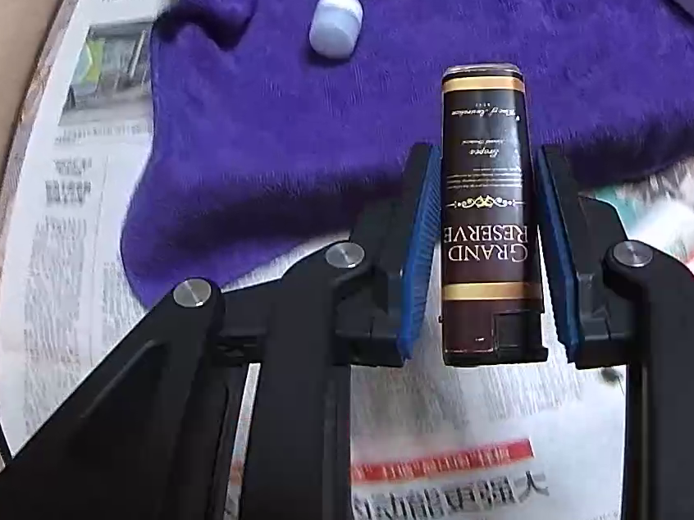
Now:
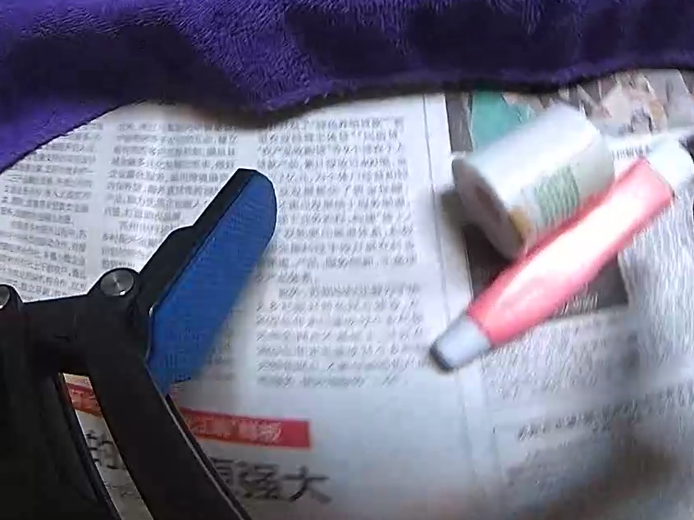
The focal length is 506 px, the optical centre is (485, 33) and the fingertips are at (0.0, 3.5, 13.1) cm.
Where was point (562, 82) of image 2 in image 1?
[650, 174]
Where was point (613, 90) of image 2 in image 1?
[685, 177]
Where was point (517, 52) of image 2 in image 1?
[625, 163]
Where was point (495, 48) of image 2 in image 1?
[611, 163]
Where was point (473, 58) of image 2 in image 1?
[596, 171]
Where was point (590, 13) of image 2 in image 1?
[674, 133]
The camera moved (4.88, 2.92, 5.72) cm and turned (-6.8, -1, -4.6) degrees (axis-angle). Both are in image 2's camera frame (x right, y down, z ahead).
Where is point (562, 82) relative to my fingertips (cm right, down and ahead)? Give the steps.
In image 1: (650, 174)
Lens distortion: too large to triangulate
Estimated depth ≈ 15.7 cm
Right of the camera = (x − centre x) × depth ÷ focal length = (562 − 485) × 15.7 ÷ 506 = 2.4 cm
Down from the camera = (y − centre y) × depth ÷ focal length = (82 − 33) × 15.7 ÷ 506 = 1.5 cm
From the fingertips = (right, down, depth) − fingertips = (2.4, 1.5, 15.7) − (0.0, 3.5, 13.1) = (2.4, -2.0, 2.6) cm
Between the fingers? no
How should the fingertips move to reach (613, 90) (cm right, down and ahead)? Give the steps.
In image 1: (685, 177)
Lens distortion: too large to triangulate
Estimated depth ≈ 15.8 cm
Right of the camera = (x − centre x) × depth ÷ focal length = (613 − 485) × 15.8 ÷ 506 = 4.0 cm
Down from the camera = (y − centre y) × depth ÷ focal length = (90 − 33) × 15.8 ÷ 506 = 1.8 cm
From the fingertips = (right, down, depth) − fingertips = (4.0, 1.8, 15.8) − (0.0, 3.5, 13.1) = (4.0, -1.7, 2.7) cm
Between the fingers? no
